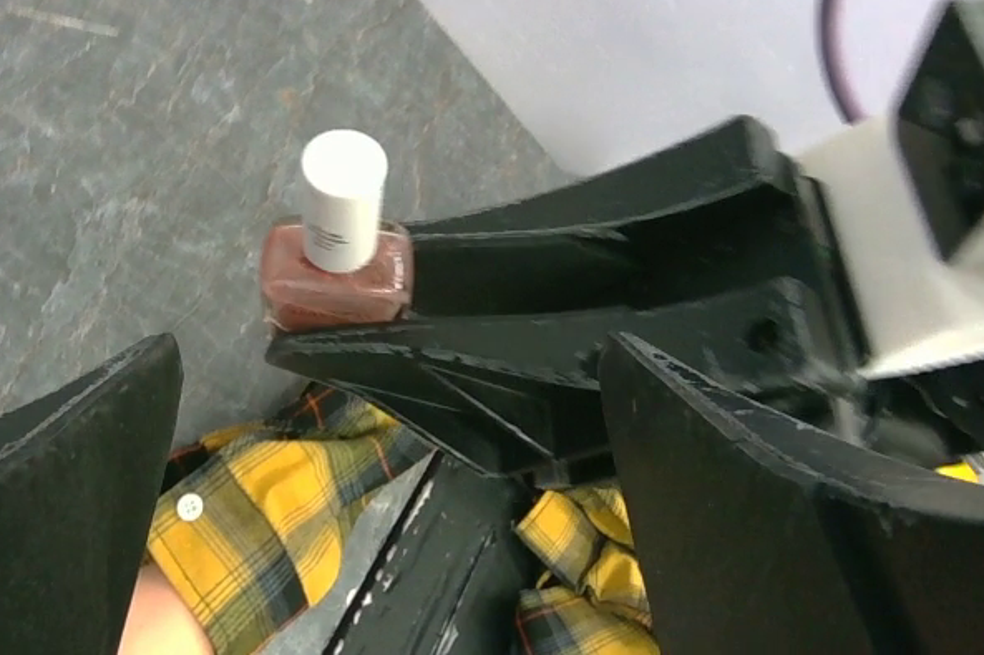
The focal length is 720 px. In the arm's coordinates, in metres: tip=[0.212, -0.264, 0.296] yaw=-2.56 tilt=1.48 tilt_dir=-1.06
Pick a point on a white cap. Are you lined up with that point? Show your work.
White cap: at (342, 158)
Spot straight below the gripper: (53, 561)
Offset right in the picture ≈ -0.025 m (measured parallel to the ground, though from here the point appears right of the landing spot)
Offset up in the picture ≈ 0.025 m
Picture right, in the arm's axes = (cos(yaw), sin(yaw)) = (cos(-2.56), sin(-2.56)) = (-0.836, -0.549)
Picture up, in the arm's axes = (-sin(yaw), cos(yaw)) = (0.549, -0.836)
Move = offset right * picture right + offset up * picture up = -0.025 * (-0.836, -0.549) + 0.025 * (0.549, -0.836) = (0.035, -0.007) m
Goal = tip + move = (0.212, -0.264) + (0.035, -0.007) = (0.247, -0.271) m
Length of the move = sqrt(0.035^2 + (-0.007)^2) = 0.036 m
Lined up (within 0.02 m)? 0.036 >= 0.02, so no
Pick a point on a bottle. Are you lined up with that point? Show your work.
Bottle: at (337, 256)
Spot straight below the gripper: (53, 561)
Offset right in the picture ≈ -0.013 m (measured parallel to the ground, though from here the point appears right of the landing spot)
Offset up in the picture ≈ 0.018 m
Picture right, in the arm's axes = (cos(yaw), sin(yaw)) = (cos(-2.56), sin(-2.56)) = (-0.836, -0.549)
Picture up, in the arm's axes = (-sin(yaw), cos(yaw)) = (0.549, -0.836)
Move = offset right * picture right + offset up * picture up = -0.013 * (-0.836, -0.549) + 0.018 * (0.549, -0.836) = (0.021, -0.008) m
Goal = tip + move = (0.212, -0.264) + (0.021, -0.008) = (0.233, -0.272) m
Length of the move = sqrt(0.021^2 + (-0.008)^2) = 0.022 m
Lined up (within 0.02 m)? 0.022 >= 0.02, so no
